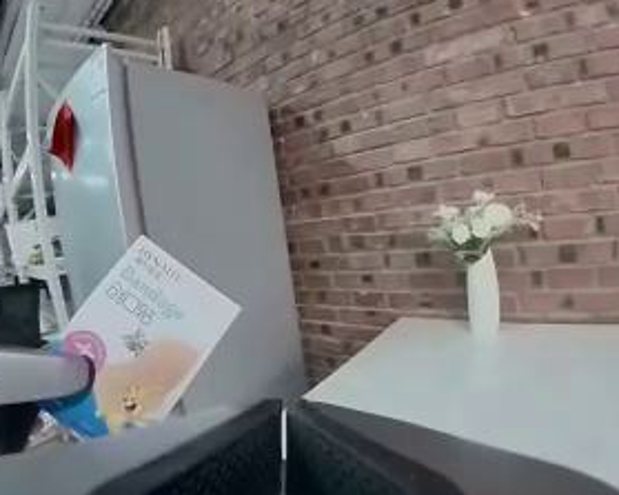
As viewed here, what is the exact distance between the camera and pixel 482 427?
441 mm

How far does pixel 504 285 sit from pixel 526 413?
1.338 feet

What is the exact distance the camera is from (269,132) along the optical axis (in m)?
1.06

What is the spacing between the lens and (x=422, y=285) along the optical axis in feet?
3.00

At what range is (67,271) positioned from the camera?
919mm

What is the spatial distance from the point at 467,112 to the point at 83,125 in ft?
3.09

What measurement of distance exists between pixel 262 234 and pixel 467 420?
0.73 m

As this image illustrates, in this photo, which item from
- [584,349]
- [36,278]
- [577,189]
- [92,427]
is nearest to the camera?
[92,427]

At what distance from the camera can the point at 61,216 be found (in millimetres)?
882

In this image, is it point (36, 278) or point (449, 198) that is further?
point (36, 278)

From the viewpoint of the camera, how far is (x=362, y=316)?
3.422 ft

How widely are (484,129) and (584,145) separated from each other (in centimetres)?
23.4

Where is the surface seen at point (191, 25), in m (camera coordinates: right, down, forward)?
(-0.524, -1.013, 1.315)

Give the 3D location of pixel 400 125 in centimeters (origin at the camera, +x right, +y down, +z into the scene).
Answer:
(24.9, -33.0, 87.4)

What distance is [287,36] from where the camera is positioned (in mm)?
1030

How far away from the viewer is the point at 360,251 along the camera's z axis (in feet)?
3.33

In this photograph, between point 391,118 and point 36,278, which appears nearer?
point 391,118

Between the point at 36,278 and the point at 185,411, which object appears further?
the point at 36,278

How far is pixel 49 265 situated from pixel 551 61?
1.53 m

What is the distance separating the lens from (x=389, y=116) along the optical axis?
887 millimetres

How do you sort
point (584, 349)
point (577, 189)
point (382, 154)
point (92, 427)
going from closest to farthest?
point (92, 427)
point (584, 349)
point (577, 189)
point (382, 154)

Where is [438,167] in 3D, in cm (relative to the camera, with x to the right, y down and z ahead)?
(33.4, -20.6, 83.7)

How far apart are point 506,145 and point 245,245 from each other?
2.382 feet
